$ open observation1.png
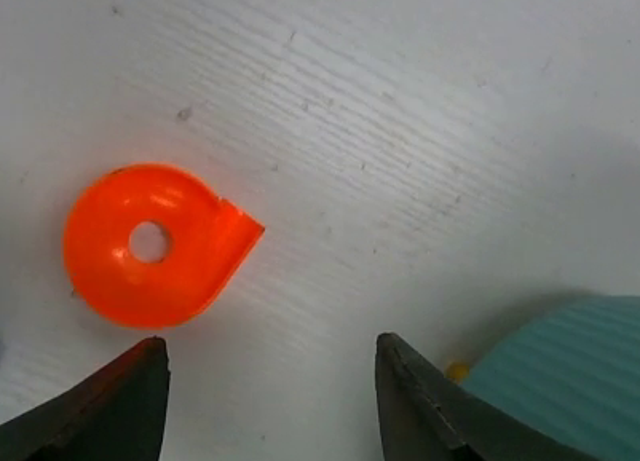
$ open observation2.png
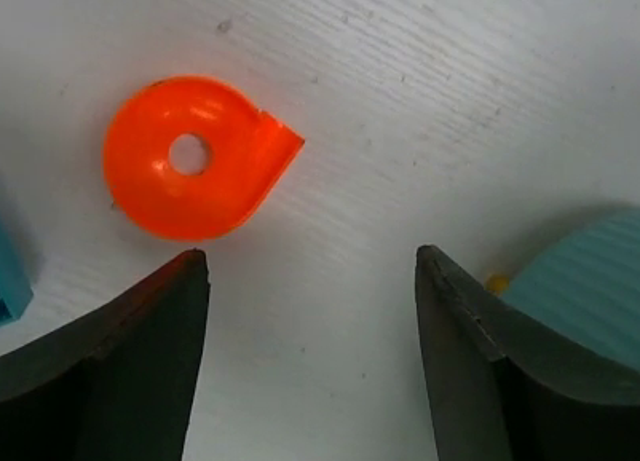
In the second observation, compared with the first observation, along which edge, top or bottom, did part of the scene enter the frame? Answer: bottom
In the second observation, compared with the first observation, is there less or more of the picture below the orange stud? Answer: more
